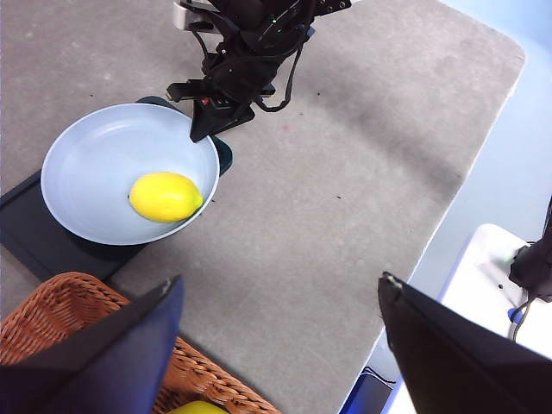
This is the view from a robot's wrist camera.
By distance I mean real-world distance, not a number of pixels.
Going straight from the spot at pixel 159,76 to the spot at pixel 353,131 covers 307 mm.
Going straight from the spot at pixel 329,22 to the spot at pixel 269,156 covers 326 mm.
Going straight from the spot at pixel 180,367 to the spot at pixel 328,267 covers 408 mm.
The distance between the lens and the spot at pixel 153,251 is 461 mm.
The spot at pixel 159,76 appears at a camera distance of 600 mm.
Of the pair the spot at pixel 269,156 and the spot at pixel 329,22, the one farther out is the spot at pixel 329,22.
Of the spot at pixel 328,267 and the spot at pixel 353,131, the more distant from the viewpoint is the spot at pixel 353,131.
